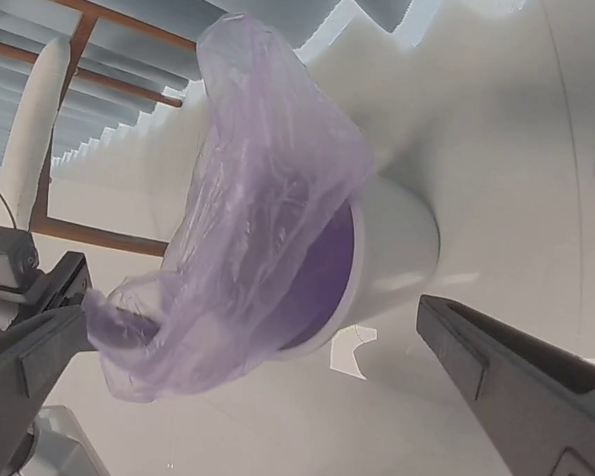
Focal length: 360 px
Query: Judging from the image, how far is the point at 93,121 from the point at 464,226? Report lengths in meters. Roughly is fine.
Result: Roughly 1.23 m in a straight line.
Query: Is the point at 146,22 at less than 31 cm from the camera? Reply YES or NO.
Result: NO
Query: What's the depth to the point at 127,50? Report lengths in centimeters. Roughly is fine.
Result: It's about 71 cm away.
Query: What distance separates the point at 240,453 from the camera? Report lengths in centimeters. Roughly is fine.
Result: 72 cm from the camera.
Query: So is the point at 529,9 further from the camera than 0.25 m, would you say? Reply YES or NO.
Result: YES
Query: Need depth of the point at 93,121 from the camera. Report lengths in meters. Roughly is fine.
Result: Close to 1.13 m.
